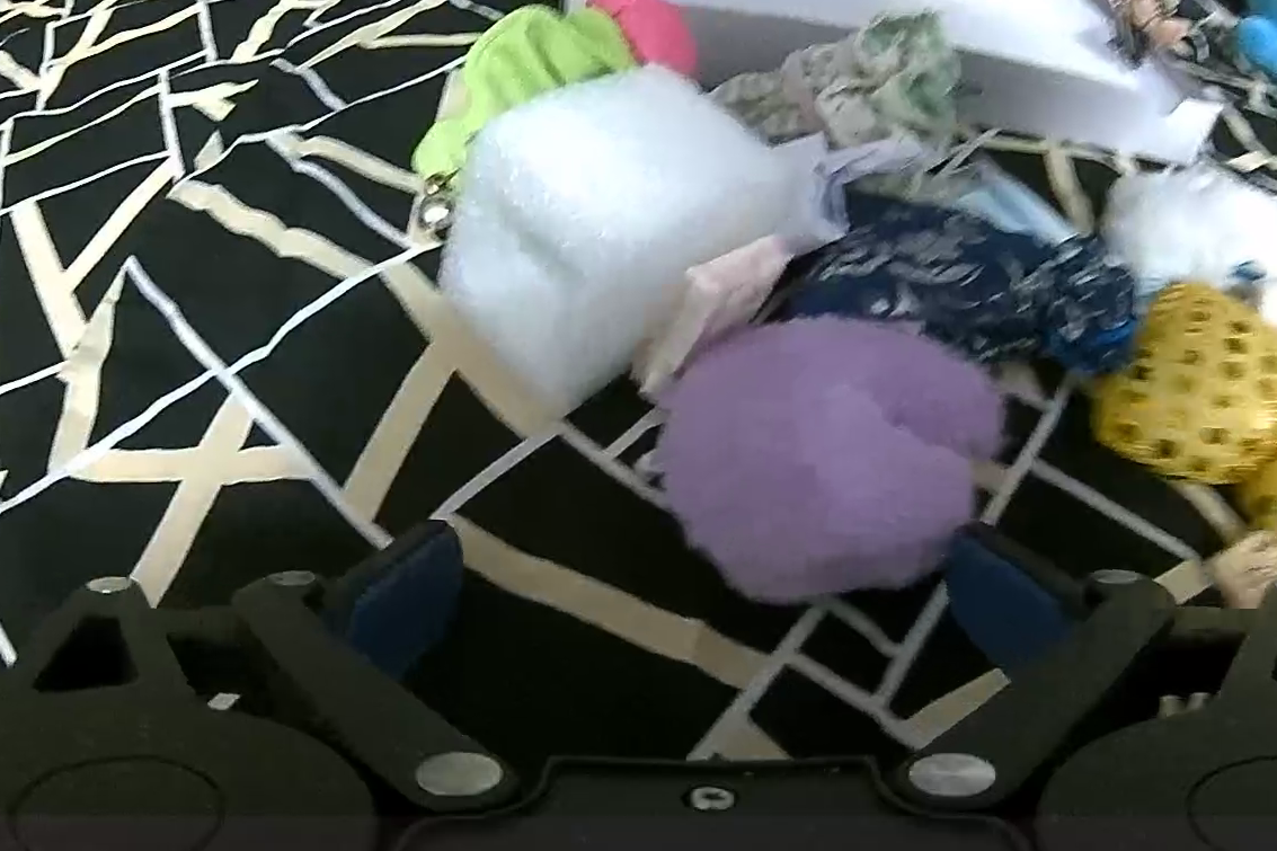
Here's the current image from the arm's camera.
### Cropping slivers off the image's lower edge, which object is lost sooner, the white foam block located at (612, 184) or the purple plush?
the purple plush

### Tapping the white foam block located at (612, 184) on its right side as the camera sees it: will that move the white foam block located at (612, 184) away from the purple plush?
yes

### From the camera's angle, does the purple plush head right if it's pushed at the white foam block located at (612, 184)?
no

